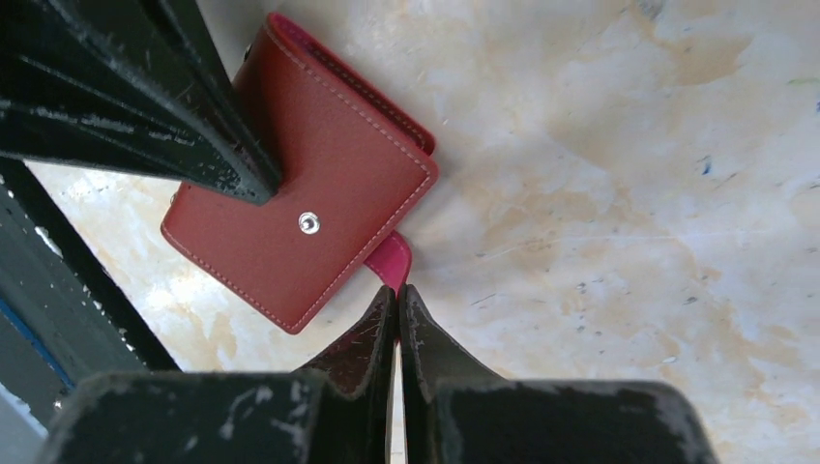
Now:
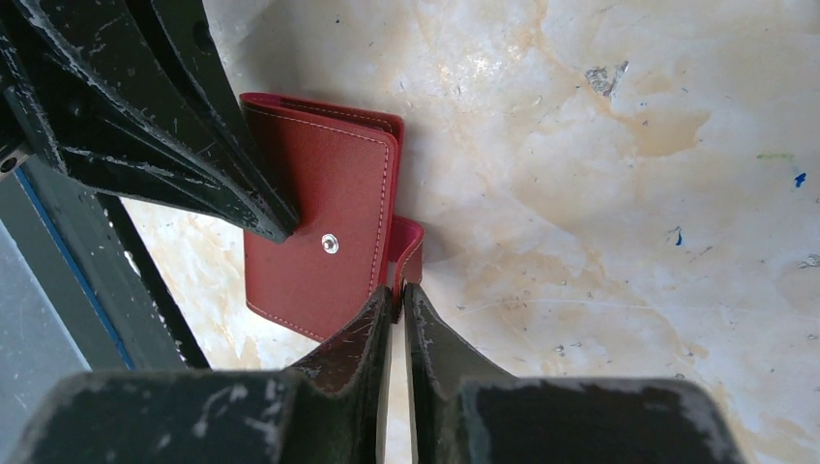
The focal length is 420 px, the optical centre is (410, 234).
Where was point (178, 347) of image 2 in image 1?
[123, 336]
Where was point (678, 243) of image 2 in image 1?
[705, 172]
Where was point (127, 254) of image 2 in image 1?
[39, 231]
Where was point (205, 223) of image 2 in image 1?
[156, 184]
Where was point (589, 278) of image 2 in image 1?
[616, 213]
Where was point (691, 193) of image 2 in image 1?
[723, 121]
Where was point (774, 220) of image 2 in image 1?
[794, 144]
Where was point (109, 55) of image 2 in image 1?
moved
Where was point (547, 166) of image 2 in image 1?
[583, 98]
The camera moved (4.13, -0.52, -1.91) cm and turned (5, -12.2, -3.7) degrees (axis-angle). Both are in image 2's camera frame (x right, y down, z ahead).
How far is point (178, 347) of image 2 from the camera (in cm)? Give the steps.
Same point in image 1: (123, 336)
Lens distortion: small
Without the rotation = (123, 336) rotated by (-5, 12.2, 3.7) degrees = (228, 347)
Shift in x = 228 − 178 = 50 px
Pixels from centre = 228 − 410 = -182 px
Depth = (focal length × move right − pixels from centre × move ahead) ÷ shift = (420 × 4.13 − (-182) × (-1.91)) ÷ 50 = (1734.6 − 347.62) ÷ 50 = 1386.98 ÷ 50 = 27.7 cm
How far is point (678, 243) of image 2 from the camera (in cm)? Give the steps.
Same point in image 1: (705, 172)
Lens distortion: small
Without the rotation = (705, 172) rotated by (-5, 12.2, 3.7) degrees = (865, 226)
Shift in x = 865 − 678 = 187 px
Pixels from centre = 865 − 410 = 455 px
Depth = (focal length × move right − pixels from centre × move ahead) ÷ shift = (420 × 4.13 − 455 × (-1.91)) ÷ 187 = (1734.6 − (-869.05)) ÷ 187 = 2603.65 ÷ 187 = 13.9 cm
